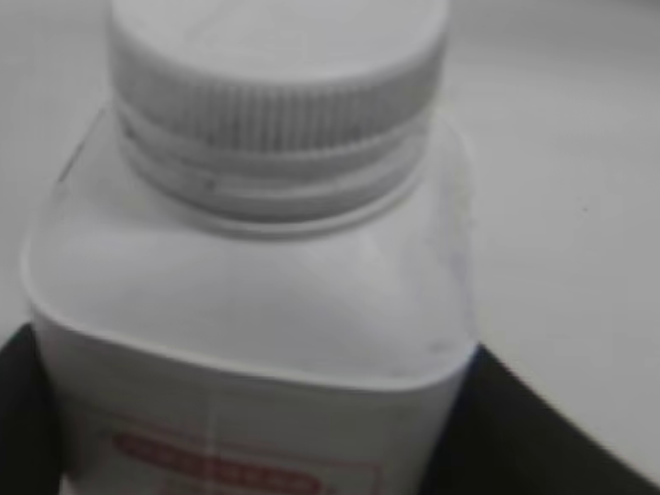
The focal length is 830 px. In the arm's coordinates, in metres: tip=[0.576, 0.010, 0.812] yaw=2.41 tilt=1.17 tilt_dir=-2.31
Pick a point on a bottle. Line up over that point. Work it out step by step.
Bottle: pixel (255, 355)
Where the gripper would land: (239, 386)
Error right in the image ≈ 0.001 m
Error up in the image ≈ -0.013 m (as if seen from straight overhead; perspective puts the point's pixel above the landing spot)
Image right, in the arm's axes = (cos(yaw), sin(yaw)) = (cos(2.41), sin(2.41)) = (-0.744, 0.668)
Image up, in the arm's axes = (-sin(yaw), cos(yaw)) = (-0.668, -0.744)
Move = error right · image right + error up · image up = 0.001 · (-0.744, 0.668) + (-0.013) · (-0.668, -0.744) = (0.008, 0.010) m
Target = tip + move = (0.576, 0.010) + (0.008, 0.010) = (0.584, 0.020) m
Length of the move = √(0.008² + 0.010²) = 0.013 m
Lined up before moving (within 0.02 m)? 0.013 < 0.02, so yes
